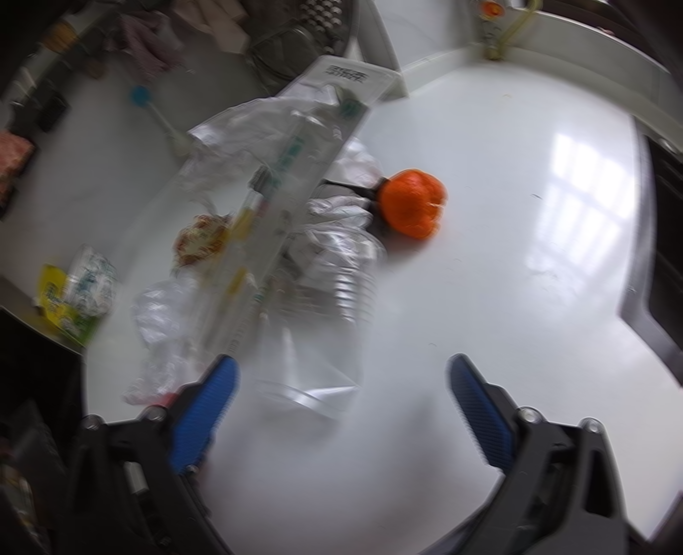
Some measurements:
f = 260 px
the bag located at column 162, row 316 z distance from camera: 17.0 centimeters
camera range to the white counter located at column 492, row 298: 13.8 centimeters
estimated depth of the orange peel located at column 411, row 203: 14.7 centimeters
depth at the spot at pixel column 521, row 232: 14.8 centimeters
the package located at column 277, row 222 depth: 13.3 centimeters
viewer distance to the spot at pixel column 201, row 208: 34.3 centimeters
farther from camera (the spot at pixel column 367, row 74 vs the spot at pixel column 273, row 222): The spot at pixel column 273, row 222
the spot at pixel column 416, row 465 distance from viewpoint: 11.1 centimeters
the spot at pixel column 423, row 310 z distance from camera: 15.1 centimeters
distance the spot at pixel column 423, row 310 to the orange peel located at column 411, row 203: 6.5 centimeters
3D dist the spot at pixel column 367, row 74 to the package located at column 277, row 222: 8.9 centimeters
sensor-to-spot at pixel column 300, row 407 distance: 14.9 centimeters
